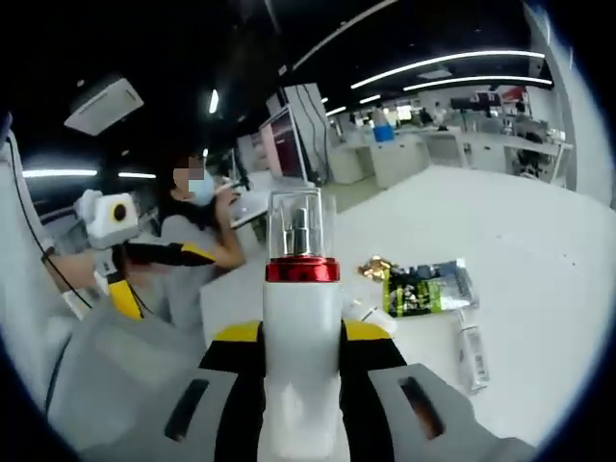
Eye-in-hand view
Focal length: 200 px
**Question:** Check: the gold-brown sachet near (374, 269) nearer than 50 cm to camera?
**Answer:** yep

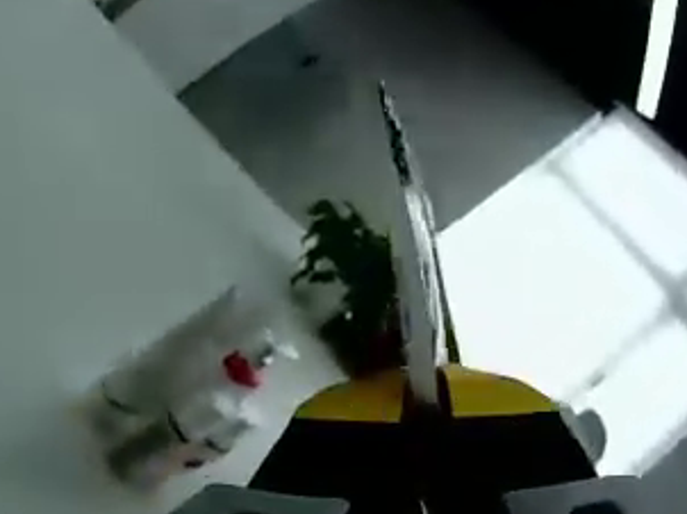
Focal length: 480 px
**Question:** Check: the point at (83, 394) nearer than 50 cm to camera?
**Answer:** yep

